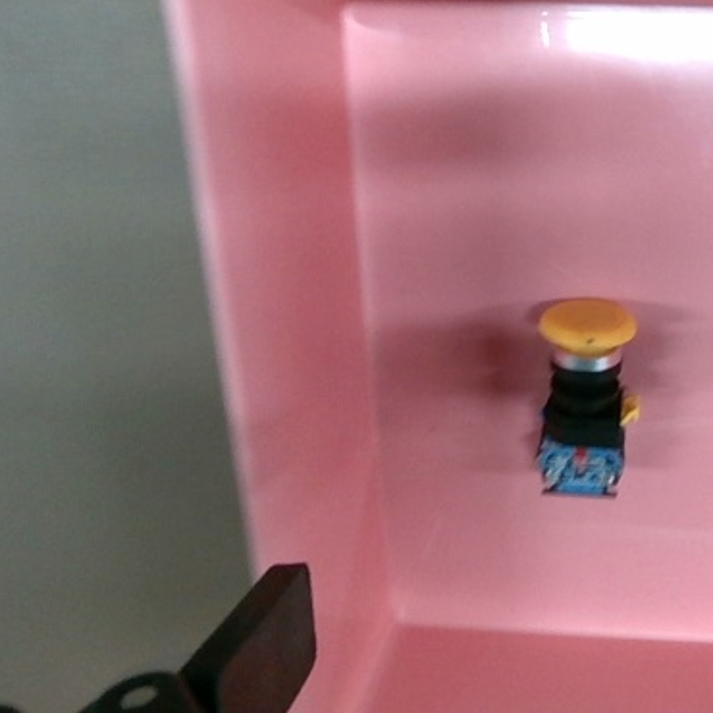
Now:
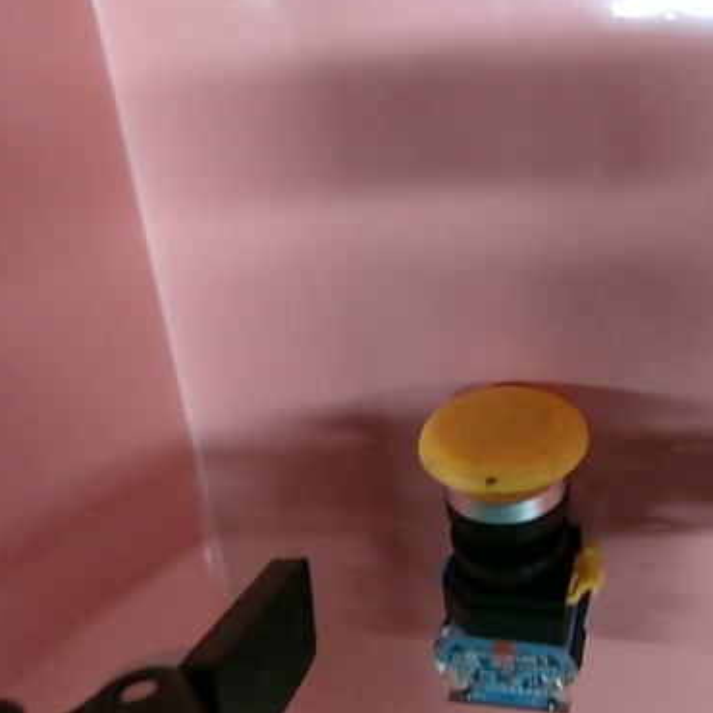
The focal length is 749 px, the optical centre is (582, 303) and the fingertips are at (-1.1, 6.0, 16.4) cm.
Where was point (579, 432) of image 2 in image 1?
[632, 320]
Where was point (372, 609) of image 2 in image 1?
[484, 447]
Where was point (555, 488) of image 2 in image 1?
[618, 351]
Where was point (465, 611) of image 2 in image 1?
[558, 430]
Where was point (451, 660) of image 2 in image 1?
[547, 463]
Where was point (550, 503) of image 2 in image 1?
[614, 361]
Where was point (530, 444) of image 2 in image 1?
[609, 323]
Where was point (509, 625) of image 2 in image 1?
[586, 437]
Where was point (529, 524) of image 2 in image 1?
[602, 373]
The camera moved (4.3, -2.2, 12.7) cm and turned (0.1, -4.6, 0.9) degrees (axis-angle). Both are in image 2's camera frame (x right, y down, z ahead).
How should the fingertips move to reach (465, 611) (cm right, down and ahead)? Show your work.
Same point in image 1: (558, 430)
Lens distortion: small
With the camera's turn undone = (558, 430) rotated by (-0.1, 4.6, -0.9) degrees = (620, 431)
Shift in y = 431 - 611 = -180 px
Pixels from centre = 431 - 303 = 128 px
Depth = (focal length × move down - pixels from centre × move ahead) / shift = (749 × (-2.2) - 128 × 12.7) / (-180) = (-1647.8 - 1625.6) / (-180) = -3273.4 / (-180) = 18.2 cm
Right of the camera = (x - centre x) × depth / focal length = (465 - 582) × 18.2 / 749 = -2.8 cm
Down from the camera = (y - centre y) × depth / focal length = (611 - 303) × 18.2 / 749 = 7.5 cm
From the fingertips = (right, down, depth) - fingertips = (-2.8, 7.5, 18.2) - (-1.1, 6.0, 16.4) = (-1.7, 1.5, 1.8) cm
Would closing now pinch that exact spot? no
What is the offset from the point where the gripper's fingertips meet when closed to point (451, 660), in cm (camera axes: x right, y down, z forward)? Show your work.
Same point in image 1: (547, 463)
Lens distortion: small
With the camera's turn undone = (547, 463) rotated by (-0.1, 4.6, -0.9) degrees = (610, 464)
Shift in y = 464 - 660 = -196 px
Pixels from centre = 464 - 303 = 161 px
Depth = (focal length × move down - pixels from centre × move ahead) / shift = (749 × (-2.2) - 161 × 12.7) / (-196) = (-1647.8 - 2044.7) / (-196) = -3692.5 / (-196) = 18.8 cm
Right of the camera = (x - centre x) × depth / focal length = (451 - 582) × 18.8 / 749 = -3.3 cm
Down from the camera = (y - centre y) × depth / focal length = (660 - 303) × 18.8 / 749 = 9.0 cm
From the fingertips = (right, down, depth) - fingertips = (-3.3, 9.0, 18.8) - (-1.1, 6.0, 16.4) = (-2.2, 3.0, 2.4) cm
Would closing now pinch that exact spot? no
